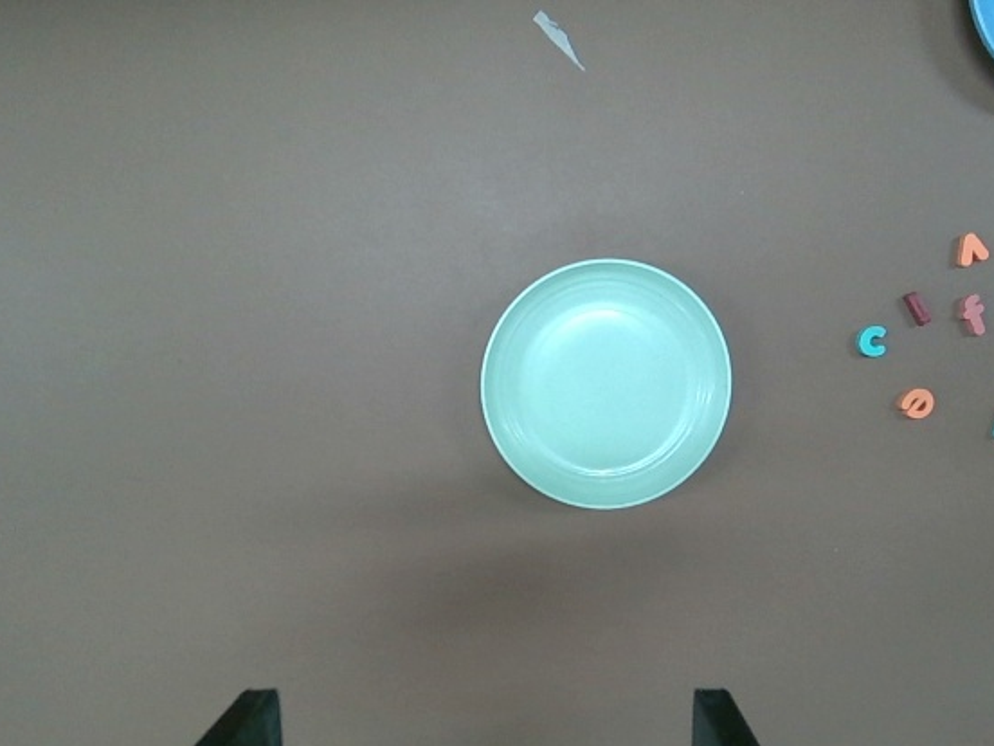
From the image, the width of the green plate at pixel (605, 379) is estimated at 19.6 centimetres.
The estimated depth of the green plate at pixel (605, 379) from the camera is 56.6 centimetres.
